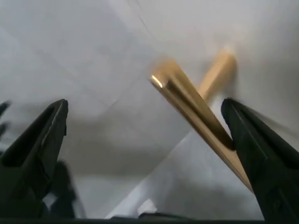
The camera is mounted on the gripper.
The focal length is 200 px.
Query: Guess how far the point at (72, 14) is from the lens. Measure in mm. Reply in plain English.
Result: The point at (72, 14) has a depth from the camera of 441 mm.
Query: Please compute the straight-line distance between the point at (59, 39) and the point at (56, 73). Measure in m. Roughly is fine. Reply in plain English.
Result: A straight line from the point at (59, 39) to the point at (56, 73) would be 0.09 m long.
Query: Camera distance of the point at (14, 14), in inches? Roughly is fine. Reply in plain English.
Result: The distance between the lens and the point at (14, 14) is 16 in.
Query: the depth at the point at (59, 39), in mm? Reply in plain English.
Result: The point at (59, 39) is at a depth of 463 mm.
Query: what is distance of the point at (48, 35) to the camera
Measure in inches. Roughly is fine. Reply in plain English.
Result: The range from the camera to the point at (48, 35) is 18 in.
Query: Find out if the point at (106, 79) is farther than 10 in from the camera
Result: yes
